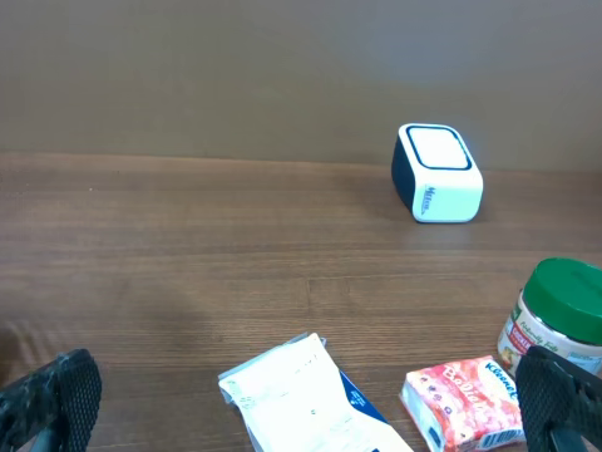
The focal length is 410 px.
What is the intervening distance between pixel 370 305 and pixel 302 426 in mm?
151

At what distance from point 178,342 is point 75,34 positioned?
0.424 m

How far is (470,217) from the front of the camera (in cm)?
50.2

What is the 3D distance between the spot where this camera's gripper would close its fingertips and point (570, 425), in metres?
0.053

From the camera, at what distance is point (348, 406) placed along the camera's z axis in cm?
25.2

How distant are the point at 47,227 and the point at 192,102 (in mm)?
250

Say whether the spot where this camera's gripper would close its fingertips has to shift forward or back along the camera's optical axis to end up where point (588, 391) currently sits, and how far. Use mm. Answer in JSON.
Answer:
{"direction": "back", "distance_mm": 23}

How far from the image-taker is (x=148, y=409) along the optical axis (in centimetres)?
26.7

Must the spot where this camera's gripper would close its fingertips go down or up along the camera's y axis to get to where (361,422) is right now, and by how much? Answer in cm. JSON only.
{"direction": "down", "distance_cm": 8.5}

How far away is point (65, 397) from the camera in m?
0.081

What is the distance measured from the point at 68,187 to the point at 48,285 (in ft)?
0.627

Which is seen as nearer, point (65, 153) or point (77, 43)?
point (77, 43)

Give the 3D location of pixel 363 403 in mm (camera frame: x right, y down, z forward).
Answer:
(39, 112, 255)

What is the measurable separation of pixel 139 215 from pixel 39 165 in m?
0.198

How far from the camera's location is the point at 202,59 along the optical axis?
53.9 cm

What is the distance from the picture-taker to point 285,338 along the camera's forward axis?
1.077ft

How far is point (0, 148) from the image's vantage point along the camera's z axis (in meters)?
0.581

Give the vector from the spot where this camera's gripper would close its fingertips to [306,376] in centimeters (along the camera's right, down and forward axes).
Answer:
(0.2, 6.4, 16.9)

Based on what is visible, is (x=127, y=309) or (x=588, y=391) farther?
(x=127, y=309)

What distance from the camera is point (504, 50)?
22.22 inches

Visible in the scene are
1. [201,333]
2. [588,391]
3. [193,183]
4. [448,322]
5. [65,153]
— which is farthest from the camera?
[65,153]

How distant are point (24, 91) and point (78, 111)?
67mm

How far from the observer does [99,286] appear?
362 millimetres

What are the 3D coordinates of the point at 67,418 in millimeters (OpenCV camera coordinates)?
(-47, 39, 82)

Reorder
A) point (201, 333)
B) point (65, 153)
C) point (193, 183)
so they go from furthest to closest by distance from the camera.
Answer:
1. point (65, 153)
2. point (193, 183)
3. point (201, 333)

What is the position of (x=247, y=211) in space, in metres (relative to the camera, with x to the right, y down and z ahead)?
(-0.064, -0.017, 0.492)

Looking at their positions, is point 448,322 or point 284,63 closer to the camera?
point 448,322
